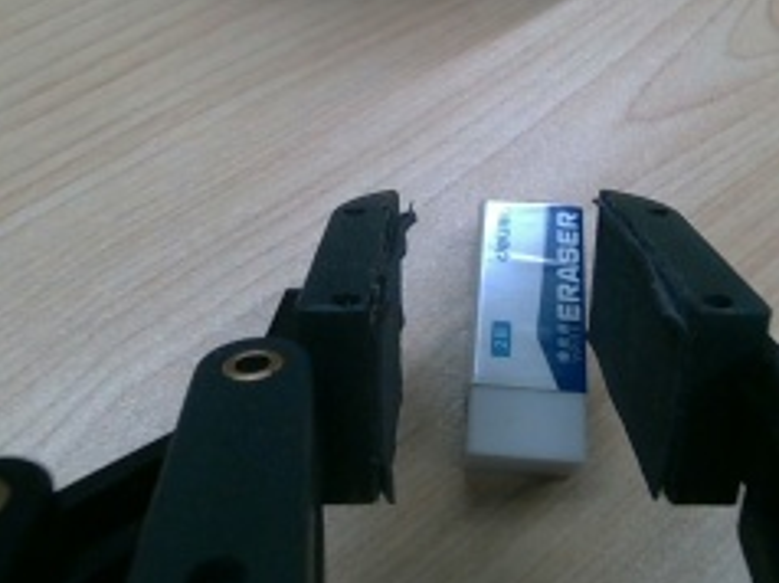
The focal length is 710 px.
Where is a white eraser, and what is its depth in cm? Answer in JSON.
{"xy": [528, 397], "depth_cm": 9.1}
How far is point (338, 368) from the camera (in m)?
0.073
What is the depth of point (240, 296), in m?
0.125
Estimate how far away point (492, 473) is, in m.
0.109
